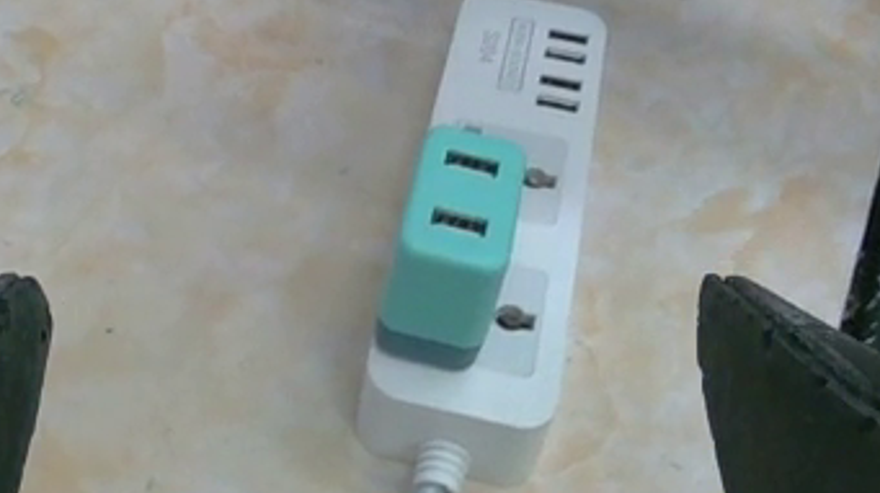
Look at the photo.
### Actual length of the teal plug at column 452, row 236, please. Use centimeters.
Looks like 5.4 cm.

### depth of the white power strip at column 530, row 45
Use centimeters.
Close to 35.8 cm.

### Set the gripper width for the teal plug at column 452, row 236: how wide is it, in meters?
Roughly 0.024 m.

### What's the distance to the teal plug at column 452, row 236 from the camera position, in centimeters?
24.8 cm or so.

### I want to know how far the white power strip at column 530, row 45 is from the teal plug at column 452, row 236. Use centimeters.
12.7 cm or so.

